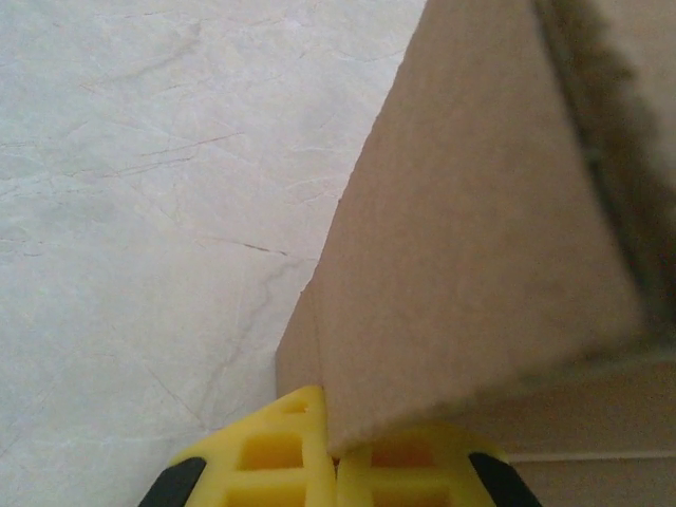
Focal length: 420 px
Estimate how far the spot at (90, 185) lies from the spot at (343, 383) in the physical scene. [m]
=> The straight-line distance between the spot at (343, 383) and the spot at (90, 185) is 0.14 m.
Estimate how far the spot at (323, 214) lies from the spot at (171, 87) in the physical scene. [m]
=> The straight-line distance between the spot at (171, 87) and the spot at (323, 214) is 0.10 m.
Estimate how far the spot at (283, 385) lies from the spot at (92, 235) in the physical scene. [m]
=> The straight-line distance between the spot at (92, 235) and the spot at (283, 385) is 0.09 m.
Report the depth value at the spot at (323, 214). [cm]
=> The estimated depth of the spot at (323, 214) from the camera is 18 cm.
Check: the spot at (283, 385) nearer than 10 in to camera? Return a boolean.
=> True
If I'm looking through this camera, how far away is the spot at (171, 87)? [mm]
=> The camera is separated from the spot at (171, 87) by 197 mm.
